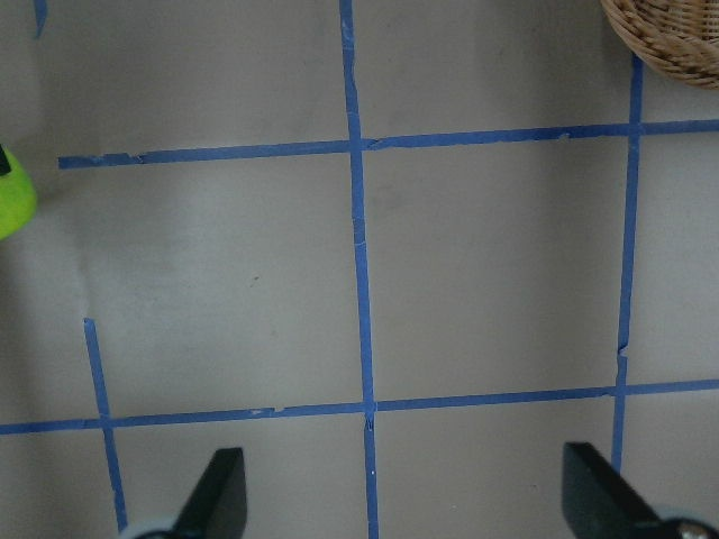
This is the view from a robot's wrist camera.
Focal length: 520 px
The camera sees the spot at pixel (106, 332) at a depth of 466 mm.
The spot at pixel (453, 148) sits 437 mm from the camera.
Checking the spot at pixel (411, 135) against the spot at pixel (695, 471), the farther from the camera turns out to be the spot at pixel (695, 471).
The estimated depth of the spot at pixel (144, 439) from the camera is 488 mm.
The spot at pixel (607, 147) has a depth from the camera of 440 mm.
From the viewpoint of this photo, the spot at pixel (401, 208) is 447 mm away.
